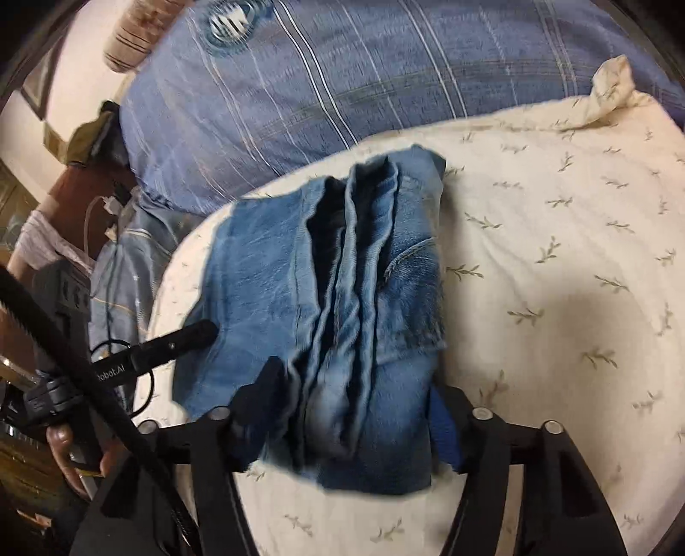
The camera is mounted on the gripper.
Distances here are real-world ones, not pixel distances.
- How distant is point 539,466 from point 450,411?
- Best guess: 3.8cm.
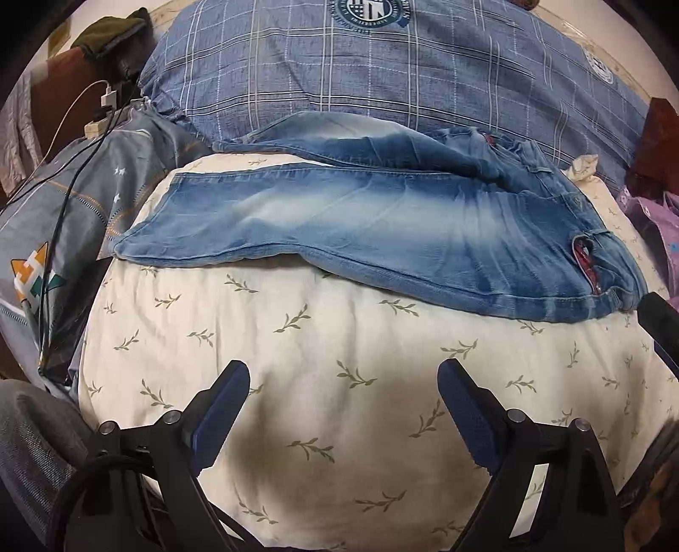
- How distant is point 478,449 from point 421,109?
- Best guess: 43.0cm.
